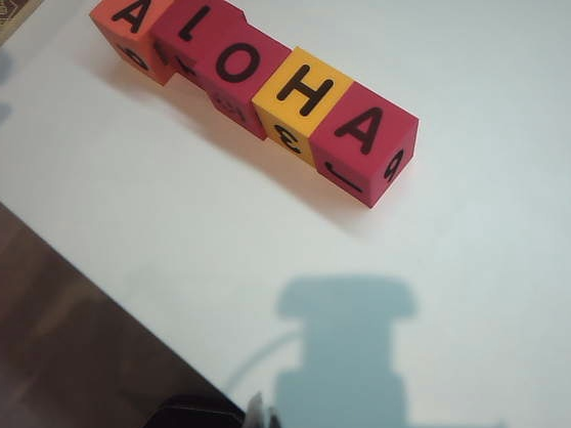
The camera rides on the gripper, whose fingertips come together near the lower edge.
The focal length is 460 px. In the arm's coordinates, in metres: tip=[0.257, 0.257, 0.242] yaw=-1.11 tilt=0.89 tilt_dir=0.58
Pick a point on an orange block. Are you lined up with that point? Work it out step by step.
Orange block: at (124, 20)
Spot straight below the gripper: (341, 412)
Gap right in the image ≈ -0.156 m
Gap up in the image ≈ 0.267 m
Image right, in the arm's axes = (cos(yaw), sin(yaw)) = (cos(-1.11), sin(-1.11)) = (0.445, -0.896)
Image up, in the arm's axes = (-sin(yaw), cos(yaw)) = (0.896, 0.445)
Move = gap right × image right + gap up × image up = -0.156 × (0.445, -0.896) + 0.267 × (0.896, 0.445) = (0.170, 0.259) m
Target = tip + move = (0.257, 0.257) + (0.170, 0.259) = (0.427, 0.516) m
Distance to move = √(0.170² + 0.259²) = 0.310 m
Lined up (within 0.02 m)? 0.310 ≥ 0.02, so no
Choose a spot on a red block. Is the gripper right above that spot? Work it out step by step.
Red block: at (247, 56)
Spot straight below the gripper: (341, 412)
Gap right in the image ≈ -0.062 m
Gap up in the image ≈ 0.231 m
Image right, in the arm's axes = (cos(yaw), sin(yaw)) = (cos(-1.11), sin(-1.11)) = (0.445, -0.896)
Image up, in the arm's axes = (-sin(yaw), cos(yaw)) = (0.896, 0.445)
Move = gap right × image right + gap up × image up = -0.062 × (0.445, -0.896) + 0.231 × (0.896, 0.445) = (0.179, 0.158) m
Target = tip + move = (0.257, 0.257) + (0.179, 0.158) = (0.436, 0.415) m
Distance to move = √(0.179² + 0.158²) = 0.239 m
Lined up (within 0.02 m)? 0.239 ≥ 0.02, so no
